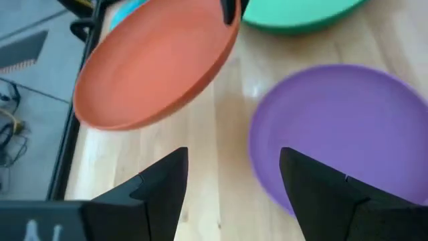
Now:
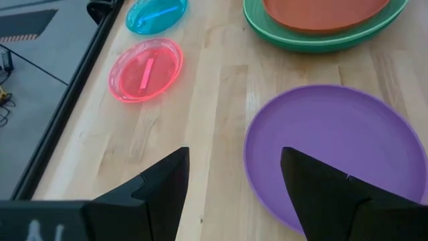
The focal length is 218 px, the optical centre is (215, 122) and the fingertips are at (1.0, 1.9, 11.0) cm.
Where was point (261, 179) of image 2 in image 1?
[272, 177]
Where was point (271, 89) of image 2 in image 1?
[268, 78]
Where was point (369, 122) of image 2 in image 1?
[376, 97]
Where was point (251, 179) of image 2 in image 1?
[260, 179]
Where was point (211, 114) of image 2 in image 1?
[211, 115]
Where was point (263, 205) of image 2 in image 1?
[278, 205]
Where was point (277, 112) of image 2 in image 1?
[278, 102]
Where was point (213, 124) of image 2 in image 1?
[214, 125]
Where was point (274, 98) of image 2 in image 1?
[272, 88]
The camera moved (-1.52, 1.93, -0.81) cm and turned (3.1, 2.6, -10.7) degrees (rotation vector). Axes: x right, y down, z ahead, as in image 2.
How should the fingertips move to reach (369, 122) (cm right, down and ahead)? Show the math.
In image 1: (376, 97)
Lens distortion: small
Corrected for the turn = (376, 97) rotated by (-3.1, -2.6, 10.7) degrees = (362, 138)
Disparity in y = 138 − 122 = 16 px
Pixels from centre = 138 − 122 = 16 px
Depth = (focal length × move down − pixels from centre × move ahead) / disparity = (218 × 1.93 − 16 × (-0.81)) / 16 = (420.74 − (-12.96)) / 16 = 433.7 / 16 = 27.1 cm
Right of the camera ≈ 19.4 cm
Down from the camera ≈ -0.1 cm
Offset = (right, down, depth) − fingertips = (19.4, -0.1, 27.1) − (1.0, 1.9, 11.0) = (18.4, -2.0, 16.1) cm
Is that point where the fingertips would close? no
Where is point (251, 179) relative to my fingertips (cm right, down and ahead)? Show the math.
In image 1: (260, 179)
Lens distortion: small
Corrected for the turn = (260, 179) rotated by (-3.1, -2.6, 10.7) degrees = (238, 198)
Disparity in y = 198 − 179 = 19 px
Pixels from centre = 198 − 122 = 76 px
Depth = (focal length × move down − pixels from centre × move ahead) / disparity = (218 × 1.93 − 76 × (-0.81)) / 19 = (420.74 − (-61.56)) / 19 = 482.3 / 19 = 25.4 cm
Right of the camera = (x − centre x) × depth / focal length = (251 − 215) × 25.4 / 218 = 4.2 cm
Down from the camera = (y − centre y) × depth / focal length = (179 − 122) × 25.4 / 218 = 6.6 cm
Offset = (right, down, depth) − fingertips = (4.2, 6.6, 25.4) − (1.0, 1.9, 11.0) = (3.2, 4.7, 14.4) cm
Is that point where the fingertips would close? no
